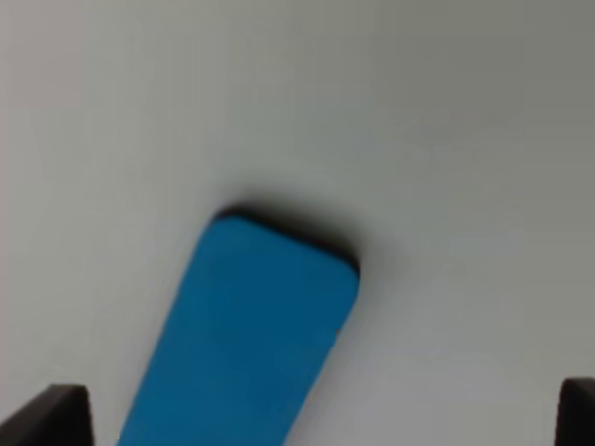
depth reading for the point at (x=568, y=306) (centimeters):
26.0
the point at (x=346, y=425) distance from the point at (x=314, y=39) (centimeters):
14.8
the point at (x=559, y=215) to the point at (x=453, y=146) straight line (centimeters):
4.6
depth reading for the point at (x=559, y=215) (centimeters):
25.0
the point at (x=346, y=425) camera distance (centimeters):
27.7
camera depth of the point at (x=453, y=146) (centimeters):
24.3
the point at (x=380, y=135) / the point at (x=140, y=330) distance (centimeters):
11.6
